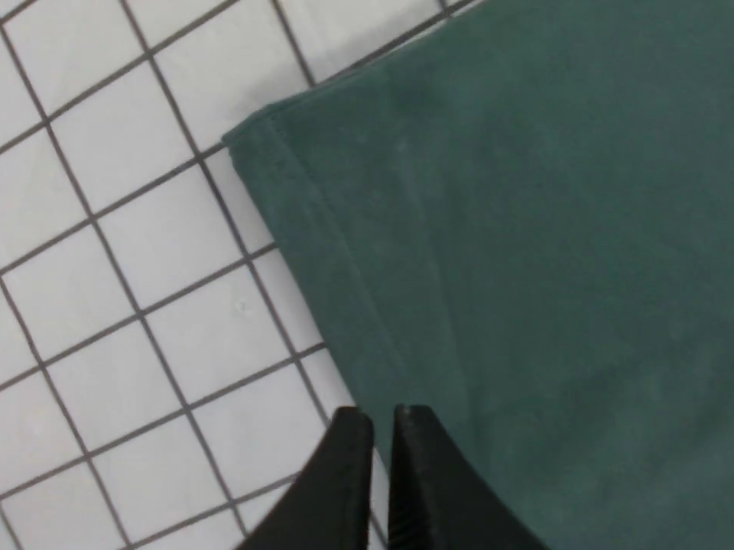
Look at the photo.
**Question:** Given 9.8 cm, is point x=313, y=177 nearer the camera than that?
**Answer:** no

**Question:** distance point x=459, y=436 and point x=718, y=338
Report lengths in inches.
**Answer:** Approximately 3.4 in.

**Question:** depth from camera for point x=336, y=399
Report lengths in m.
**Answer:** 0.241 m, roughly.

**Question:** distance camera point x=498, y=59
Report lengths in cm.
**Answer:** The depth is 20.6 cm.

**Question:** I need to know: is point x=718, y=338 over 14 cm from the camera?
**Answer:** yes

